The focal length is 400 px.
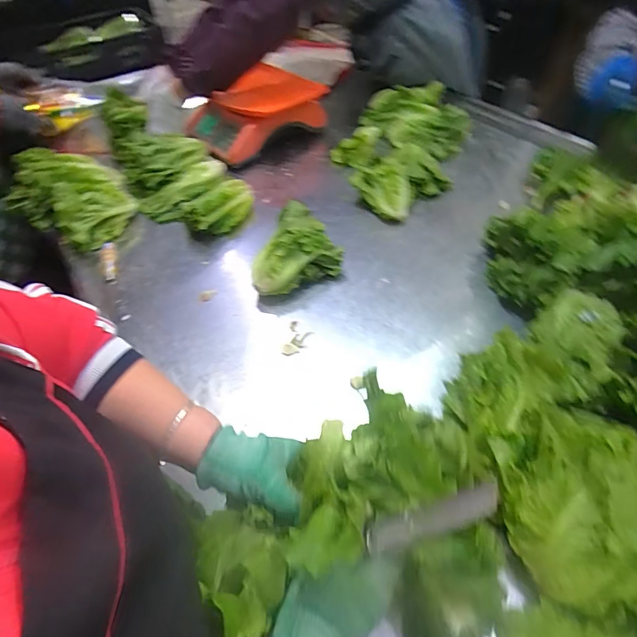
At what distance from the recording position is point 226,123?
928 mm

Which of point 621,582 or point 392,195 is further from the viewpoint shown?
point 392,195

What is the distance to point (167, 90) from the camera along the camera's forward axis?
2.996ft

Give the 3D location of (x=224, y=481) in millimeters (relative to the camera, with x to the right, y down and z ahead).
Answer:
(-82, 140, 348)

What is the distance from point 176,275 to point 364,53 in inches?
38.22

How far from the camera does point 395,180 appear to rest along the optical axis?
76.9cm

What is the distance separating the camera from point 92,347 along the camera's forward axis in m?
0.34

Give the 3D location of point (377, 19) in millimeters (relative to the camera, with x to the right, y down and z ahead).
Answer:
(154, -787, 1011)

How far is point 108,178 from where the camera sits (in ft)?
2.64

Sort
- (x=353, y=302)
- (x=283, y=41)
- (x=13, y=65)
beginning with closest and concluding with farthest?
1. (x=353, y=302)
2. (x=13, y=65)
3. (x=283, y=41)

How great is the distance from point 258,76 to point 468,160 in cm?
59.1

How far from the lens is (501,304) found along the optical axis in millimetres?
668

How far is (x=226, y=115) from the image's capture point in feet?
3.01

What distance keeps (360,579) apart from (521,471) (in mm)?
181

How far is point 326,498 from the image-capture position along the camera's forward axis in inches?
12.50

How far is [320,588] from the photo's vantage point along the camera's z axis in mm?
303

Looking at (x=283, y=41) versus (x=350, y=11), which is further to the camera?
(x=283, y=41)

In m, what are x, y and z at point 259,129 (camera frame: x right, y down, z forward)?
(-0.150, -0.477, 0.967)

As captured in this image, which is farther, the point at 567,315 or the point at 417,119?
the point at 417,119

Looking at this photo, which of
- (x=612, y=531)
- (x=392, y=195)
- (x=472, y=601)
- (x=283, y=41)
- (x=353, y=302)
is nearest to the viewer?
(x=472, y=601)

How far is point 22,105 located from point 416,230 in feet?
3.30

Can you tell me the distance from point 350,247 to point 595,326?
397 millimetres

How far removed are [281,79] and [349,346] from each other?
0.77 metres
